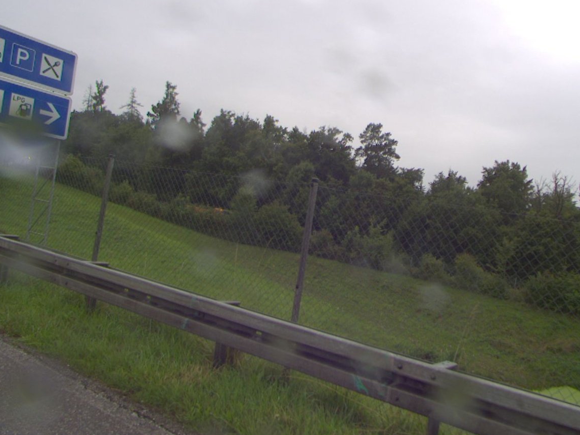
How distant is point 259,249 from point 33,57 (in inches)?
1553

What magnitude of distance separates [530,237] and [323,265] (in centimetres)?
2548

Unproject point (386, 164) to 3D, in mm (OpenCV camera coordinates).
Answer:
(14915, -7886, 76037)

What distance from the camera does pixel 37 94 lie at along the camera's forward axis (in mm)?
15172

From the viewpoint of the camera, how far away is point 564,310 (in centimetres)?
3578

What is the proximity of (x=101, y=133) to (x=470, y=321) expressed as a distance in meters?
29.6

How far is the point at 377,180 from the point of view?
7149 centimetres

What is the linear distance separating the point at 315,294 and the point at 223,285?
7617 mm

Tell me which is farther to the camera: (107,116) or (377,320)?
(377,320)

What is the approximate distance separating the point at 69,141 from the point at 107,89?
6.34 ft

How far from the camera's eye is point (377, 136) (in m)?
78.7

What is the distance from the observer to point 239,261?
161ft

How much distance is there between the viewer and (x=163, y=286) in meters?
37.9

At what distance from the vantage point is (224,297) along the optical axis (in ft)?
118

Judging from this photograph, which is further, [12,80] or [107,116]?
[107,116]

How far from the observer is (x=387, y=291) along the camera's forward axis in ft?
137

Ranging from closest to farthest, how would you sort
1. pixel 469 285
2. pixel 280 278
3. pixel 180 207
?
pixel 469 285 < pixel 280 278 < pixel 180 207

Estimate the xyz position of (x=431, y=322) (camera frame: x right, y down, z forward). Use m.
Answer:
(10.76, 7.73, 37.02)

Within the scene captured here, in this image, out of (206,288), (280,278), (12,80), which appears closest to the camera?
(12,80)

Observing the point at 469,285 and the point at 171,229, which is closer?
the point at 469,285

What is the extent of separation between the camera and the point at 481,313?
36.9 m

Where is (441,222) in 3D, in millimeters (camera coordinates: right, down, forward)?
(18671, 648, 59862)

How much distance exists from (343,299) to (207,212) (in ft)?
84.1
